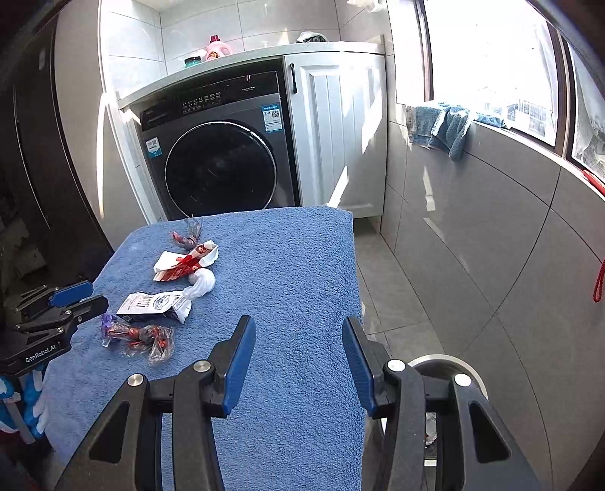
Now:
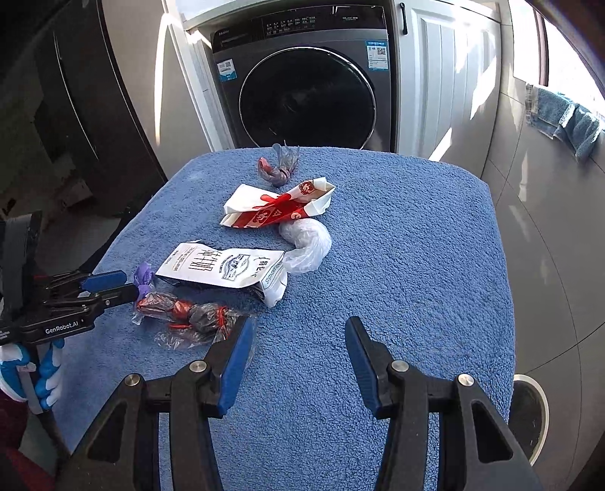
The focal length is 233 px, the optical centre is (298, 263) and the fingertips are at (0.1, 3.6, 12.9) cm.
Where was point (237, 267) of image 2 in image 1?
[162, 302]
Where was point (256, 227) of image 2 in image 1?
[174, 279]
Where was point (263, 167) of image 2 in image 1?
[176, 238]
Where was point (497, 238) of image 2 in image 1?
[343, 252]
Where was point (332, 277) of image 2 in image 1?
[217, 301]
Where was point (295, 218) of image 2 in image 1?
[195, 270]
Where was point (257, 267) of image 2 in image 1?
[173, 300]
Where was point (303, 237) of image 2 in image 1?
[197, 280]
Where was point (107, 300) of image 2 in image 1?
[79, 316]
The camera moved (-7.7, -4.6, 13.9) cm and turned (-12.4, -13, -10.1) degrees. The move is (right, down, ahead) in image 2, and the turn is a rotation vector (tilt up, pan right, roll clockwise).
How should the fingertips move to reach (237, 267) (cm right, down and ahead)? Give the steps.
Match in image 1: (162, 302)
Lens distortion: too large to triangulate
Estimated depth ~ 20.6 cm
Right of the camera ~ -5.6 cm
Down from the camera ~ 0.4 cm
Offset = (right, down, depth) - fingertips = (-5.6, 0.4, 20.6) - (0.1, 3.6, 12.9) = (-5.7, -3.2, 7.7) cm
Is that point where the fingertips would close? no
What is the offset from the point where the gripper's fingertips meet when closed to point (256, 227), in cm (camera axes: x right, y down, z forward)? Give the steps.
Match in image 1: (174, 279)
Lens distortion: too large to triangulate
Estimated depth ~ 26.2 cm
Right of the camera ~ -4.9 cm
Down from the camera ~ -4.1 cm
Offset = (right, down, depth) - fingertips = (-4.9, -4.1, 26.2) - (0.1, 3.6, 12.9) = (-5.0, -7.7, 13.3) cm
Is that point where the fingertips would close? no
